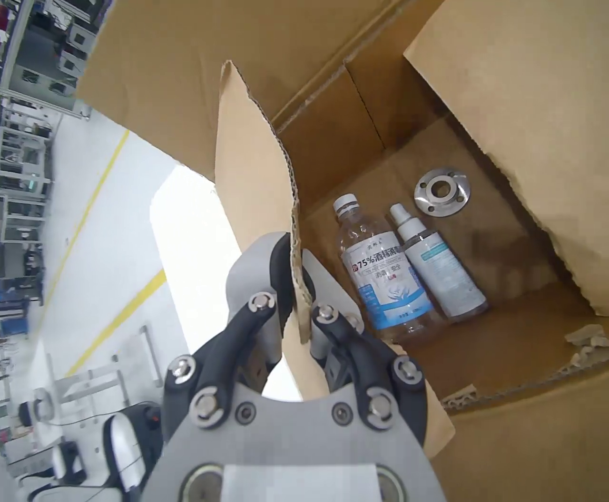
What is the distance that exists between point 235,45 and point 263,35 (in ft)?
0.06

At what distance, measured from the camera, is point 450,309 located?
0.653ft

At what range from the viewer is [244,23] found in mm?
128

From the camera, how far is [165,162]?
63.74 inches

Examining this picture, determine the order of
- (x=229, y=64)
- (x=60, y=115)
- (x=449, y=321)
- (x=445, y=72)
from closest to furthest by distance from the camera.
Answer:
(x=229, y=64), (x=445, y=72), (x=449, y=321), (x=60, y=115)

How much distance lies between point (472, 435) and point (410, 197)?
9.22 inches

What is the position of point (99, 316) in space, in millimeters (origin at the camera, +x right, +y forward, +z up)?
(-2055, 2248, -673)

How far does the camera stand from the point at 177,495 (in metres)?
0.04

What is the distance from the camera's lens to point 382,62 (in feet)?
0.53

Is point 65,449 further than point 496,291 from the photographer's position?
Yes

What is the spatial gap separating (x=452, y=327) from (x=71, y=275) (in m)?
3.96

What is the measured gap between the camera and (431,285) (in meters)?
0.21

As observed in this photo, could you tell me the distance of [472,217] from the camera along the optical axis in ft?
0.78

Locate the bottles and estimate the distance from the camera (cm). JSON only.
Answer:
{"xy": [380, 275], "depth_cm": 22.9}

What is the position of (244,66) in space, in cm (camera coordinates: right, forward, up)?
(-3.5, 14.5, 12.3)

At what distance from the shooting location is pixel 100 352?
88.51 inches

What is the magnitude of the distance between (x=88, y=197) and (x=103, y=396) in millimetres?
2139

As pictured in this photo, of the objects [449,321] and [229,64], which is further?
[449,321]
